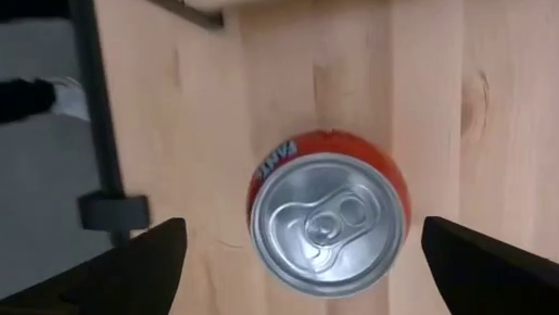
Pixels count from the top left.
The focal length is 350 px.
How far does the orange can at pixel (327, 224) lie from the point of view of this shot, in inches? Roughly 5 in
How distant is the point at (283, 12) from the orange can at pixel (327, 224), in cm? Roughly 16 cm
